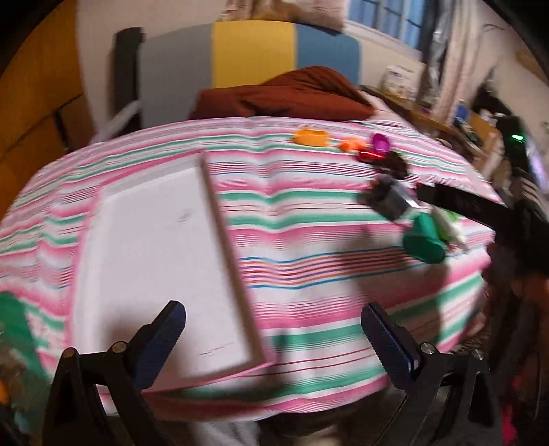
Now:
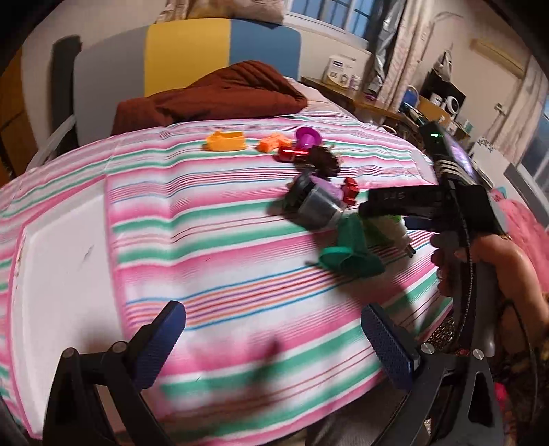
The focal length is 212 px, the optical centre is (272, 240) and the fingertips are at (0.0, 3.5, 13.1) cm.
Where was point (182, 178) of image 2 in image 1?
[277, 163]
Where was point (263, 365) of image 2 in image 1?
[356, 322]
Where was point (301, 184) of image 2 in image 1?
[385, 182]
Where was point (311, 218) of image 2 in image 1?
[392, 211]
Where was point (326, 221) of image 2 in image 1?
[404, 214]
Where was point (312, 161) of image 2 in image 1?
[385, 164]
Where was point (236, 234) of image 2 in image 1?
[331, 215]
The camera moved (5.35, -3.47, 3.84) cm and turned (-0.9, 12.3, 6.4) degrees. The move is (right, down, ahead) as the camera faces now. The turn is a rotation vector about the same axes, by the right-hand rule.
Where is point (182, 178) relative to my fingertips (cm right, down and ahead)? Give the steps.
Match in image 1: (277, 163)
Lens distortion: too large to triangulate
Depth ≈ 27.2 cm
Right of the camera ≈ -12.7 cm
Down from the camera ≈ -8.8 cm
Offset = (right, down, depth) - fingertips = (-12.7, -8.8, 27.2) - (0.0, 3.5, 13.1) = (-12.7, -12.3, 14.1) cm
Would the fingertips close on that exact spot? no
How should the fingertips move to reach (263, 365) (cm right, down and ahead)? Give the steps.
Match in image 1: (356, 322)
Lens distortion: too large to triangulate
Depth ≈ 14.9 cm
Right of the camera ≈ -0.7 cm
Down from the camera ≈ 10.1 cm
Offset = (right, down, depth) - fingertips = (-0.7, 10.1, 14.9) - (0.0, 3.5, 13.1) = (-0.7, 6.6, 1.8) cm
Would the fingertips close on that exact spot? no
